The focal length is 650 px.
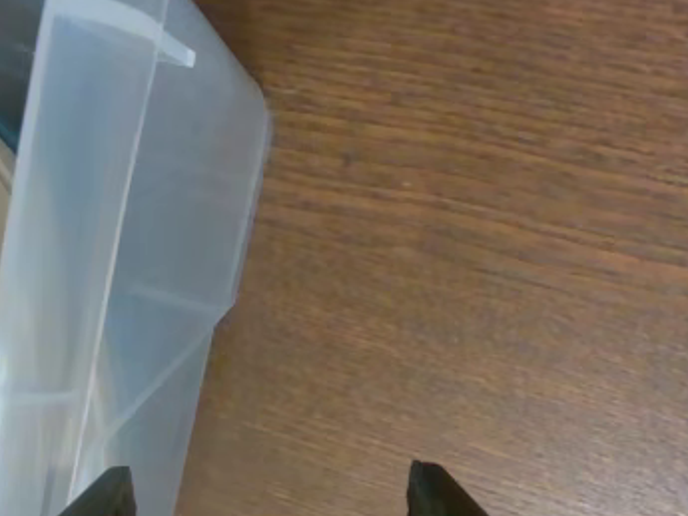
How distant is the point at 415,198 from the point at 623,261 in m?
0.059

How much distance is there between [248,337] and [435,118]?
8.8 centimetres

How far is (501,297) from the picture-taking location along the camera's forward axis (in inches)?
7.71

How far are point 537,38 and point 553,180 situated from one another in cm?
3.9

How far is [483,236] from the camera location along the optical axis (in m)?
0.195

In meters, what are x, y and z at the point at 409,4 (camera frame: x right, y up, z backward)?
(0.018, 0.073, -0.191)

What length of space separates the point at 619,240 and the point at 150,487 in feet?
0.521

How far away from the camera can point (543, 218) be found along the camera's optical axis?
0.192 meters

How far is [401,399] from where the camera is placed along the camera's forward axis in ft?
0.663

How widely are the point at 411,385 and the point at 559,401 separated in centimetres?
4.2

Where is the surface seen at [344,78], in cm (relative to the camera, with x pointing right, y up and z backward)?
(-0.1, 5.4, -19.6)

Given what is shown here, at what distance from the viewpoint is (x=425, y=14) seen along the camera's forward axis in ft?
0.628

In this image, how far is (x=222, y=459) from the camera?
0.212 metres

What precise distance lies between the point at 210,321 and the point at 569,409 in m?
0.110

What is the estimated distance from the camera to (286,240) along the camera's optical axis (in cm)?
20.2

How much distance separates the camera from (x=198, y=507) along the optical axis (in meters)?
0.214

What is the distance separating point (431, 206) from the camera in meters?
0.196

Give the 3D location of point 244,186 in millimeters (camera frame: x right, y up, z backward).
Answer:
(-31, 22, -196)
